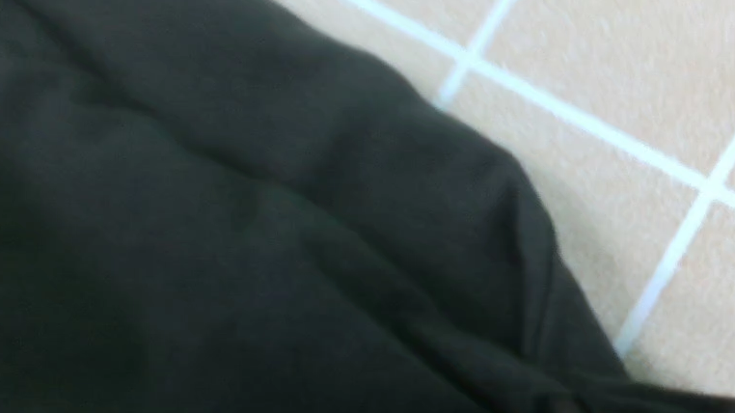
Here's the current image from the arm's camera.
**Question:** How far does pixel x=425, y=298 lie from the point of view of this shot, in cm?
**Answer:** Depth: 13.4 cm.

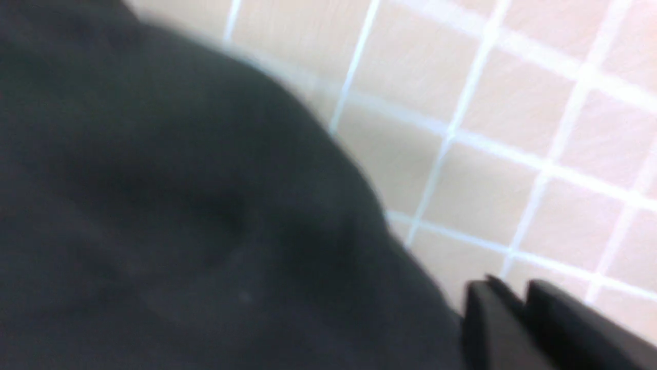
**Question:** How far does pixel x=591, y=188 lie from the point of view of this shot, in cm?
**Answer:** Depth: 18.9 cm.

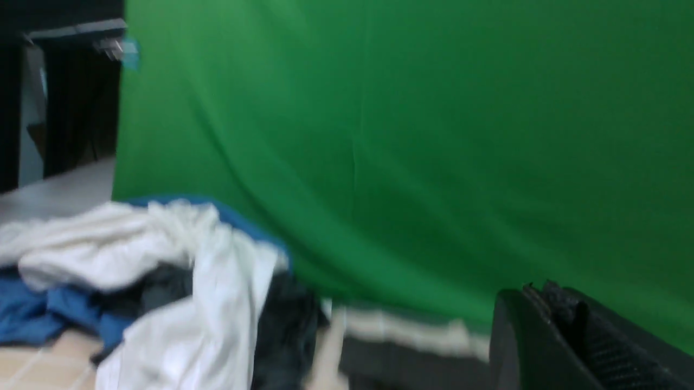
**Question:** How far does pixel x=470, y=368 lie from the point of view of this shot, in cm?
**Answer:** Depth: 55.9 cm.

